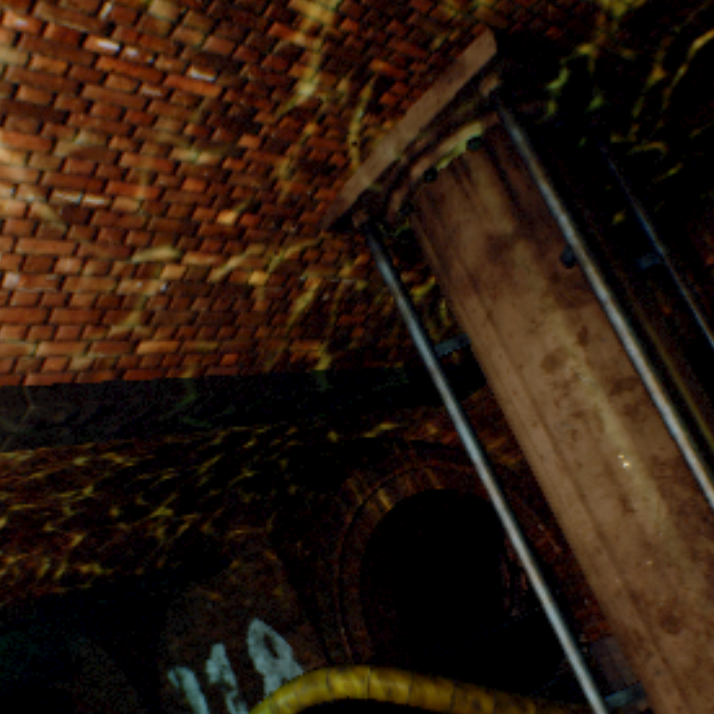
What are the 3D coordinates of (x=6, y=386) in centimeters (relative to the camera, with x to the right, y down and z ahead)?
(-194, 20, 468)

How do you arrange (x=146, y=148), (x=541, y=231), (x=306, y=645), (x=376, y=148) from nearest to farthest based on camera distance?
(x=146, y=148)
(x=541, y=231)
(x=376, y=148)
(x=306, y=645)

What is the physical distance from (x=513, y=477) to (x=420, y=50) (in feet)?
19.4

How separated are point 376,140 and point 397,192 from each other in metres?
0.31

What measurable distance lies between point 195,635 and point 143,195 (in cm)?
1107

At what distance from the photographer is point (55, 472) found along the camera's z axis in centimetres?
688

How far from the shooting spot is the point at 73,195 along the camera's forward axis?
13.1 feet

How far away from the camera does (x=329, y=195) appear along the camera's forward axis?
4.98 metres

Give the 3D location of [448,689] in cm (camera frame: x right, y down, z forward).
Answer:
(107, 388, 909)

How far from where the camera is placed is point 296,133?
440 centimetres

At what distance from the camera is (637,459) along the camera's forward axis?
4.07 meters

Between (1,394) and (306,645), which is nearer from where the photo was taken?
(1,394)

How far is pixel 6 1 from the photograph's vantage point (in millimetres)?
3111

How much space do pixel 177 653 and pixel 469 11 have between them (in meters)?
12.6

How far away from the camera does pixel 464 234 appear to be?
4681 mm

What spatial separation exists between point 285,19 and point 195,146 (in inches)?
29.5

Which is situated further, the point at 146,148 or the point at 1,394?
the point at 1,394

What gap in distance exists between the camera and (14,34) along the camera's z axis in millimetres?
3234

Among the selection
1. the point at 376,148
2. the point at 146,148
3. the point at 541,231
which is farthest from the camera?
the point at 376,148

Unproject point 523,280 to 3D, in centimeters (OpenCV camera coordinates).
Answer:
(89, -37, 447)

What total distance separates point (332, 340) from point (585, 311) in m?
2.36

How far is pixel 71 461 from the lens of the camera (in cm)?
671
